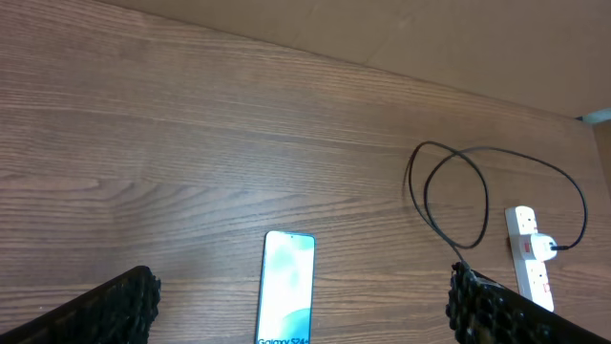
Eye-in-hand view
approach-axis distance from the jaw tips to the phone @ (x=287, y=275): 0.257 m
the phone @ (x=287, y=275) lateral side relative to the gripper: left
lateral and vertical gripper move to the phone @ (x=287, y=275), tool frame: 0.026 m to the left and 0.250 m down
